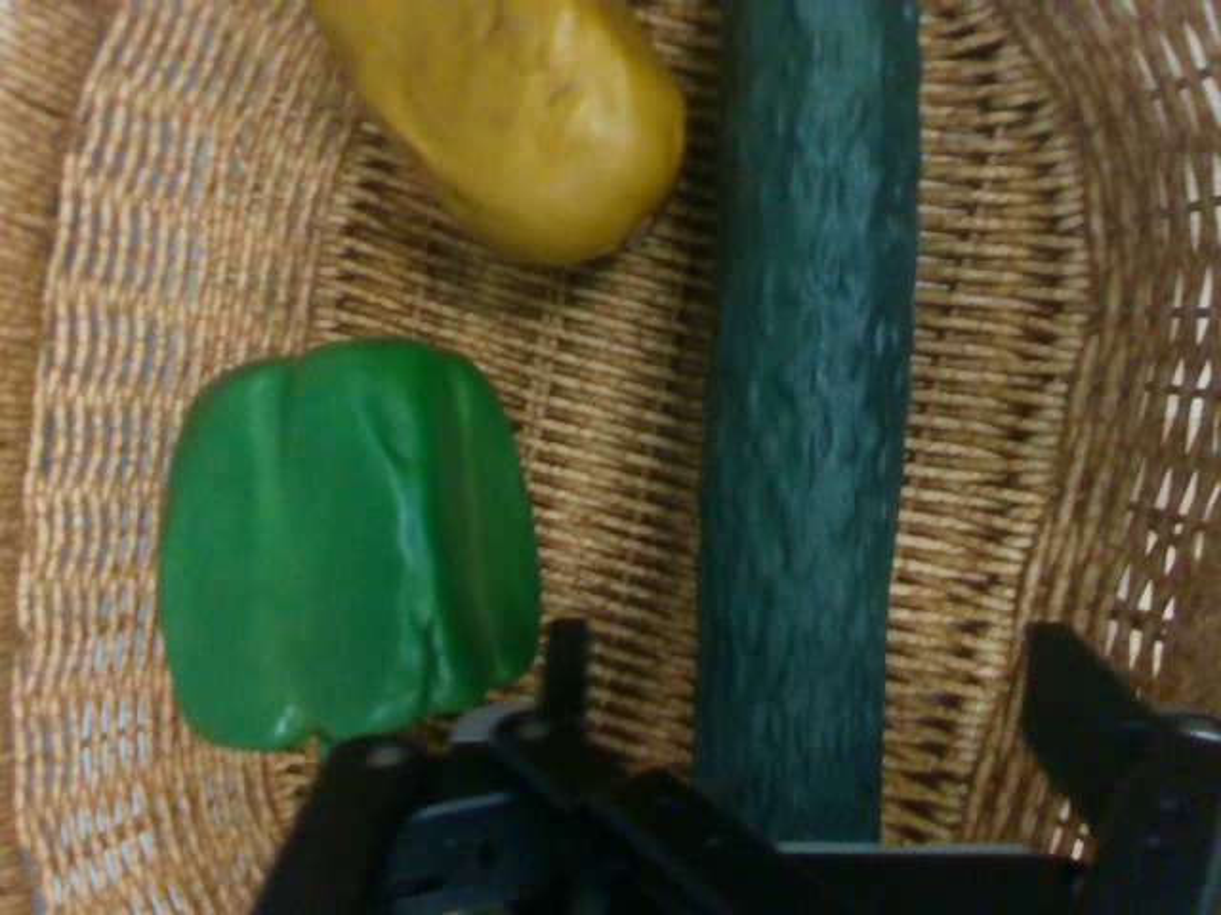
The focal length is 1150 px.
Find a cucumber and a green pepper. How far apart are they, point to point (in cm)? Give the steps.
Cucumber: pixel (821, 81), depth ≈ 20.3 cm
Green pepper: pixel (350, 567), depth ≈ 21.5 cm
Offset in the image plane ≈ 12.2 cm
Depth offset = 21.5 - 20.3 = 1.2 cm
Distance = √(offset in the image plane² + depth offset²) = √(12.2² + 1.2²) = 12.3 cm
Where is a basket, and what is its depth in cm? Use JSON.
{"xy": [210, 210], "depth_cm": 27.5}
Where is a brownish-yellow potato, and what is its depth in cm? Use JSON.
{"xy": [540, 113], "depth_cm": 20.8}
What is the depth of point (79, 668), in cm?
27.5
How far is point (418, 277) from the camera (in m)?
0.273
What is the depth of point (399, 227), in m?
0.274
